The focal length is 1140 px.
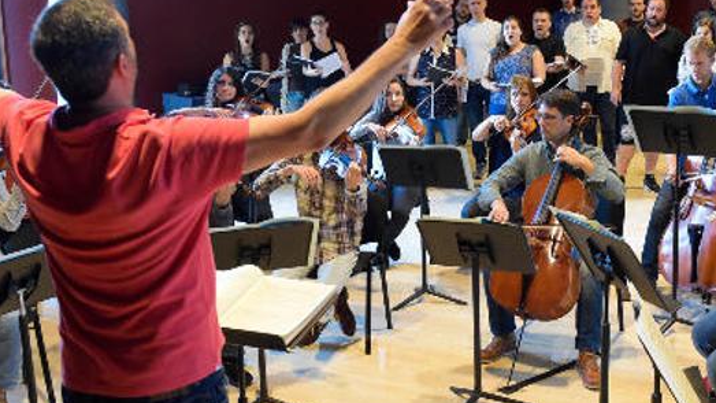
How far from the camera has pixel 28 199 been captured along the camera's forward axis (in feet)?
7.31

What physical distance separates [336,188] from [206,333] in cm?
401

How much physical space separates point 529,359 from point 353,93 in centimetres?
428

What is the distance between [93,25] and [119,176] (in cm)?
27

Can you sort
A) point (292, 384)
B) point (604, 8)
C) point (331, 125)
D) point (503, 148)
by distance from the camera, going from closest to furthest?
point (331, 125) → point (292, 384) → point (503, 148) → point (604, 8)

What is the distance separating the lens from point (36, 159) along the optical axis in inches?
85.7

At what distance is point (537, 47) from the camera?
32.1ft

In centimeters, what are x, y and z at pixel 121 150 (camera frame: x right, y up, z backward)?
(-42, 9, -207)

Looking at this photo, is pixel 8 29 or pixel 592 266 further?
pixel 8 29

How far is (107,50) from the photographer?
208 cm

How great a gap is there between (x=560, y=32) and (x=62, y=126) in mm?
11791

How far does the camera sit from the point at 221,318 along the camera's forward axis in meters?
2.98

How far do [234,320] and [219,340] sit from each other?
2.10 ft

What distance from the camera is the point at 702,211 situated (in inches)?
232

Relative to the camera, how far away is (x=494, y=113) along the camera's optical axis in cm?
922

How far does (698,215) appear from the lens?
5909 millimetres

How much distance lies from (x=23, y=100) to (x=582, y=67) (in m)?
7.99

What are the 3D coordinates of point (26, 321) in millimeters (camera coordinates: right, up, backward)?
(-1305, -474, -4561)

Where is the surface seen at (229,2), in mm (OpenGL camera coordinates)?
(-1488, 2310, -13384)

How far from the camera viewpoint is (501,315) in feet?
19.7

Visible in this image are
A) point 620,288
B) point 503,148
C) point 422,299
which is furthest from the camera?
point 503,148

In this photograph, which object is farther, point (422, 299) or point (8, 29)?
point (8, 29)

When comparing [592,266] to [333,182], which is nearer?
[592,266]
